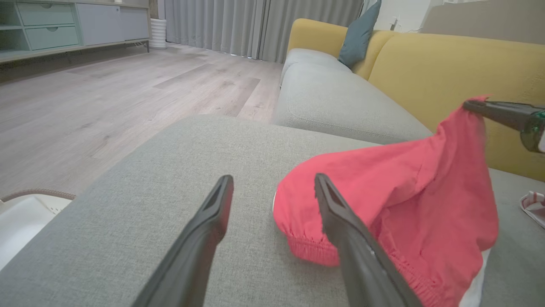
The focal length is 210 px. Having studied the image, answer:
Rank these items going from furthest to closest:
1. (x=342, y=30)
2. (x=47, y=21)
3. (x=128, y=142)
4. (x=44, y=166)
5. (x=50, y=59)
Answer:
(x=342, y=30) → (x=50, y=59) → (x=47, y=21) → (x=128, y=142) → (x=44, y=166)

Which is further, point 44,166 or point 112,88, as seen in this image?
point 112,88

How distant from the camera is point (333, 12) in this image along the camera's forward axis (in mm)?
3067

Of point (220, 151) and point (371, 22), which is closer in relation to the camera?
point (220, 151)

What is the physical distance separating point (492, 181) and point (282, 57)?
3.535 m

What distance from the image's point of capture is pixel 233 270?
0.192 m

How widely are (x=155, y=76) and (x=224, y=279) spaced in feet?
6.892

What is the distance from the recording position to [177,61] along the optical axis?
2.417 meters

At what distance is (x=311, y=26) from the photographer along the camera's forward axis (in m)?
2.490

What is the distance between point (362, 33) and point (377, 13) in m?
0.186

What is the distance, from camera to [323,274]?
0.654 feet

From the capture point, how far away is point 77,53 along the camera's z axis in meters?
2.007

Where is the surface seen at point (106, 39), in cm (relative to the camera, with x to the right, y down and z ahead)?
(-156.6, -115.7, 187.7)

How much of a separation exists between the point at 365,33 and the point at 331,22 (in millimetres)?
1933

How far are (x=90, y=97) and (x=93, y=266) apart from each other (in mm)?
1549

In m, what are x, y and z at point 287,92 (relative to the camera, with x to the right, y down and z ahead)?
(0.062, -0.300, 0.887)

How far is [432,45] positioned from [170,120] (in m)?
1.372

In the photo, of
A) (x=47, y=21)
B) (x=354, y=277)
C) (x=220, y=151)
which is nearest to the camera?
(x=354, y=277)

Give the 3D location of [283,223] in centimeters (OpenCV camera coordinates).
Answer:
(1.1, 6.2, 21.2)

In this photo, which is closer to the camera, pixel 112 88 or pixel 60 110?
pixel 60 110

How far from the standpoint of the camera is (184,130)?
1.322ft

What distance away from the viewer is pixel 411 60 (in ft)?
3.373

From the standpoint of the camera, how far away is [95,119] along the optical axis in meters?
1.064
